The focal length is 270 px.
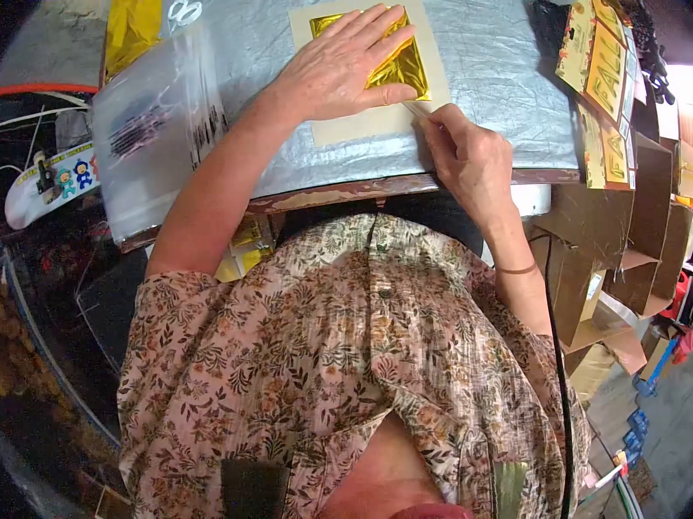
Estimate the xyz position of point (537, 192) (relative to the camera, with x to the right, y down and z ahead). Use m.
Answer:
(0.733, -0.261, 0.812)

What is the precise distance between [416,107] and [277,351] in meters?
0.283

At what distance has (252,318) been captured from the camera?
0.224 metres

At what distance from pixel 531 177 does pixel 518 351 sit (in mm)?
215

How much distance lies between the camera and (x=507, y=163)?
0.221 m

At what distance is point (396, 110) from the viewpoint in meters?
0.264

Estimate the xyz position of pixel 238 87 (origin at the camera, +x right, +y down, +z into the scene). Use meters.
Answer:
(-0.131, -0.204, 0.250)

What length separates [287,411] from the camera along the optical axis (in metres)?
0.164

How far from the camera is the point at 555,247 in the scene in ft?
2.695

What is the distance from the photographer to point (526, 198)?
848 millimetres

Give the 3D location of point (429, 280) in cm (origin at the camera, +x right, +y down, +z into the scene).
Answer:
(9.6, 2.5, 29.7)

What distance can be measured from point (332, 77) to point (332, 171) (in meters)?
0.106

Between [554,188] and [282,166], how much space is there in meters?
1.025

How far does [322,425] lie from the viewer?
0.154 meters

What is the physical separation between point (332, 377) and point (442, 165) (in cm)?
22.2

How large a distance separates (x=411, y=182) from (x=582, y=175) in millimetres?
276

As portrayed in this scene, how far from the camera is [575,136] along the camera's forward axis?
248 millimetres

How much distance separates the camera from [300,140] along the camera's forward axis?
277 millimetres
